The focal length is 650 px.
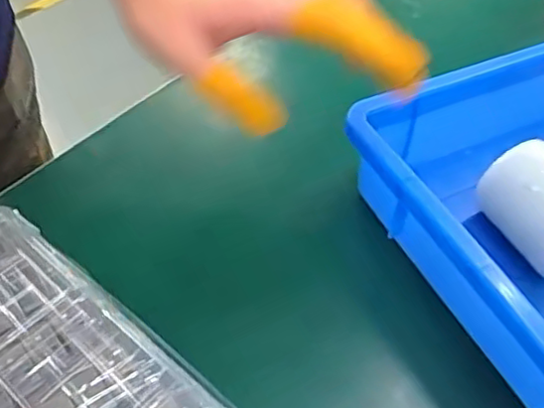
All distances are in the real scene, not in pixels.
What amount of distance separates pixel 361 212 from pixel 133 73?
0.47m

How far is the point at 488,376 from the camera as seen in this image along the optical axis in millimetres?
336

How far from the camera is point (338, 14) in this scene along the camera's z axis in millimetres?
315

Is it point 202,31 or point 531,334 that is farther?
point 202,31

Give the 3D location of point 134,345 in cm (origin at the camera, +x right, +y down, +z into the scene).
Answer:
(-5.2, 5.4, 24.7)

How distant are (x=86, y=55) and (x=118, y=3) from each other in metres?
0.50

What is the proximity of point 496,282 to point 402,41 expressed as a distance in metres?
0.12

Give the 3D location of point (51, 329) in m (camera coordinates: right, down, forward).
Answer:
(-0.086, 0.049, 0.252)

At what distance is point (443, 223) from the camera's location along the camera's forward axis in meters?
0.32

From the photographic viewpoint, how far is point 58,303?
0.851ft

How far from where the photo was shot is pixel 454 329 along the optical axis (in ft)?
1.16

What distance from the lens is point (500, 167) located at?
14.44 inches

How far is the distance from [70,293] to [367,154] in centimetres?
17.6

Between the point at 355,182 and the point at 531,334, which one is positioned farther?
the point at 355,182

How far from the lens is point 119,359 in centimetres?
24.4

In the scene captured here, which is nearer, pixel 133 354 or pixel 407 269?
pixel 133 354

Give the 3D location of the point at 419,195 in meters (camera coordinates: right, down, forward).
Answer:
(0.074, -0.005, 0.327)

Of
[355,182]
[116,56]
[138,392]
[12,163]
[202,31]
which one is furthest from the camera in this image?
[116,56]

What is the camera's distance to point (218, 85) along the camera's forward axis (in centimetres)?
31.9

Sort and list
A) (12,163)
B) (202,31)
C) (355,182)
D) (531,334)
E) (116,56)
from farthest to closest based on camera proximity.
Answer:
(116,56)
(12,163)
(355,182)
(202,31)
(531,334)

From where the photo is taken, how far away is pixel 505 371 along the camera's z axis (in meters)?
0.33

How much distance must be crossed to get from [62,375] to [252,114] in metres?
0.15

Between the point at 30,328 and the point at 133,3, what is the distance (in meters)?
0.17
